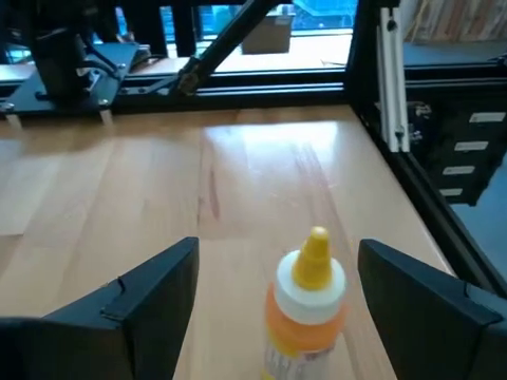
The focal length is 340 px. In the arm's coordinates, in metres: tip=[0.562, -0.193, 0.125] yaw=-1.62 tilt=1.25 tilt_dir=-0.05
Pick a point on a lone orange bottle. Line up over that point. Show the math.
Lone orange bottle: pixel (304, 306)
Where the gripper would land: below the image
Offset right in the image ≈ 0.012 m
Offset up in the image ≈ 0.000 m
Image right, in the arm's axes = (cos(yaw), sin(yaw)) = (cos(-1.62), sin(-1.62)) = (-0.049, -0.999)
Image up, in the arm's axes = (-sin(yaw), cos(yaw)) = (0.999, -0.049)
Move = offset right × image right + offset up × image up = 0.012 × (-0.049, -0.999) + 0.000 × (0.999, -0.049) = (-0.001, -0.012) m
Target = tip + move = (0.562, -0.193) + (-0.001, -0.012) = (0.561, -0.205) m
Distance to move = √((-0.001)² + (-0.012)²) = 0.012 m
Lined up before the move (within 0.02 m)? 0.012 < 0.02, so yes
